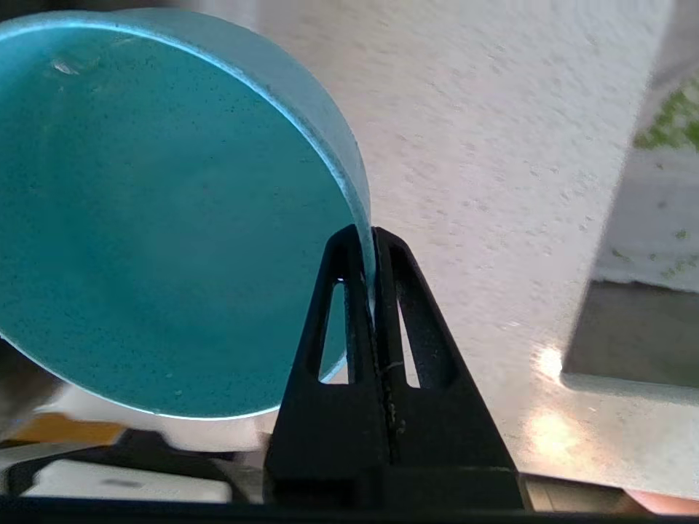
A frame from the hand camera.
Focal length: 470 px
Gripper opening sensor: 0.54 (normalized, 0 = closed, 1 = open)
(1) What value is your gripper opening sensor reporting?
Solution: 0.54 (normalized)
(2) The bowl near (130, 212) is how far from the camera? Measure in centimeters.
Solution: 16.1
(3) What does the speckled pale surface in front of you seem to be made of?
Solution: Stone or a stone-like material
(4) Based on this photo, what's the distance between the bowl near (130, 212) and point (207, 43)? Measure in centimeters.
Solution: 8.8
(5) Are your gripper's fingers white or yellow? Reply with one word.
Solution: Black
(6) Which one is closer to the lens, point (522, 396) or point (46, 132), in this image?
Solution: point (46, 132)
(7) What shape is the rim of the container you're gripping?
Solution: Its rim is round.
